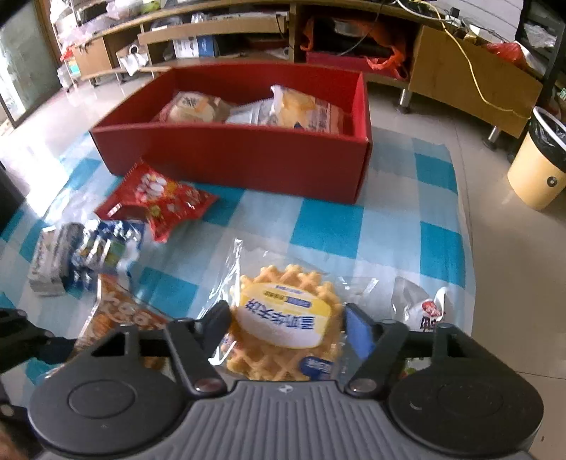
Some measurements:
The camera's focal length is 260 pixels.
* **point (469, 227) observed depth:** 545 mm
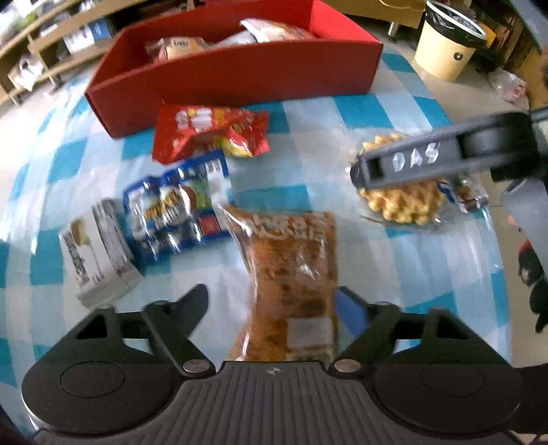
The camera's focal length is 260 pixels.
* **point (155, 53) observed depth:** 228 mm
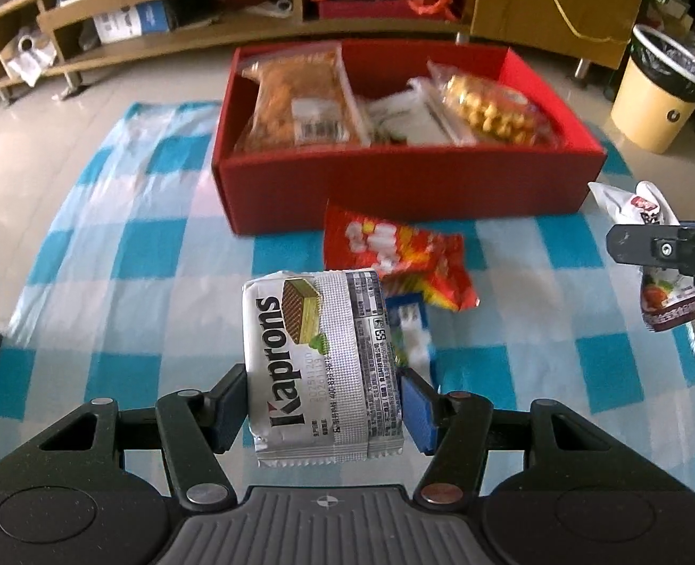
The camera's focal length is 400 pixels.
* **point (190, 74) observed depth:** 895 mm
